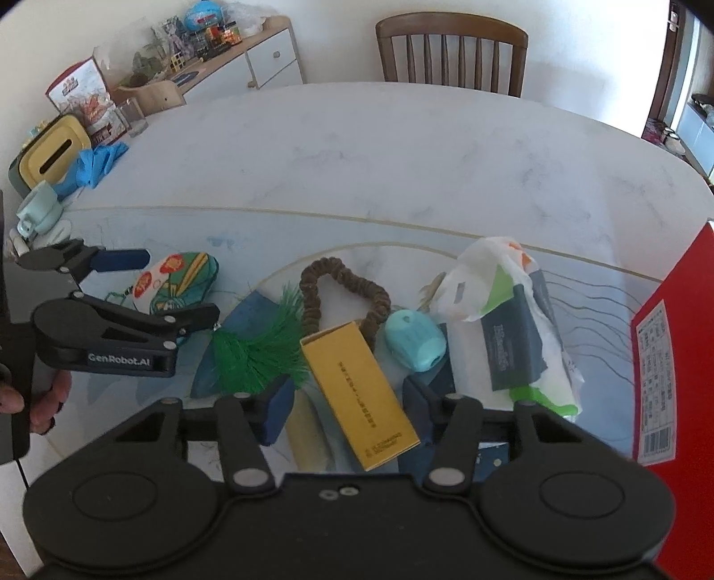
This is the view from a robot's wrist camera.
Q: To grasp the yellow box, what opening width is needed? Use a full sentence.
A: The width of the yellow box is 1.2 inches.
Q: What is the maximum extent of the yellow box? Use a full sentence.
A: End to end, the yellow box spans about 2.8 inches.
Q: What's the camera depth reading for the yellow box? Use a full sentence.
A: From the viewpoint of this photo, the yellow box is 6.2 inches away.
